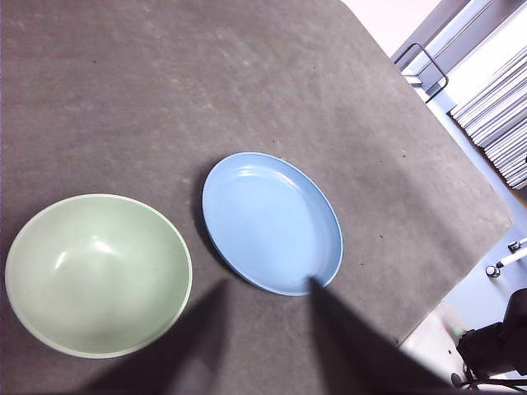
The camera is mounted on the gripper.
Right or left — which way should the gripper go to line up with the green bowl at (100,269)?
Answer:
Left
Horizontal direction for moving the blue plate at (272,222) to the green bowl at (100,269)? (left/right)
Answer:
Left
